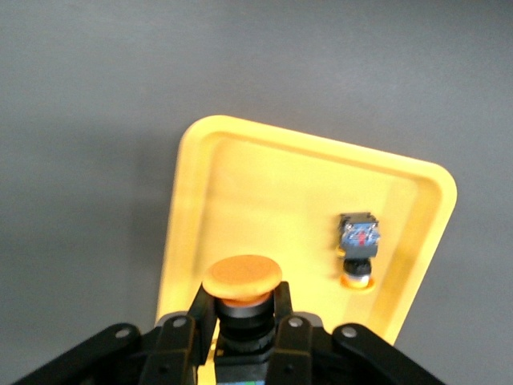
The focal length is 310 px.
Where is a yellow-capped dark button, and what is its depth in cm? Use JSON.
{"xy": [242, 277], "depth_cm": 14.6}
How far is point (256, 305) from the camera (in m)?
0.138
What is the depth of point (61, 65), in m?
0.294
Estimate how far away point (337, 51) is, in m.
0.284
